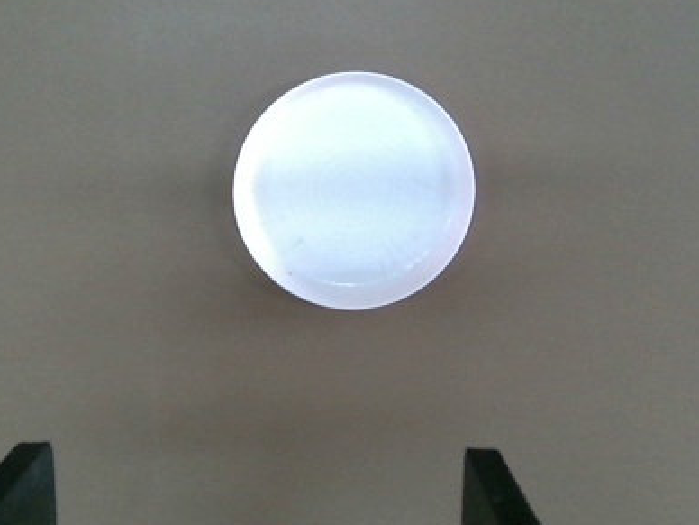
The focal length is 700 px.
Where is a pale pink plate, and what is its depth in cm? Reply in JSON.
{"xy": [355, 188], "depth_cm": 54.5}
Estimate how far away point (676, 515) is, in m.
0.612
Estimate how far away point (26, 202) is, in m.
0.550
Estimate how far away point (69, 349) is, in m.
0.576
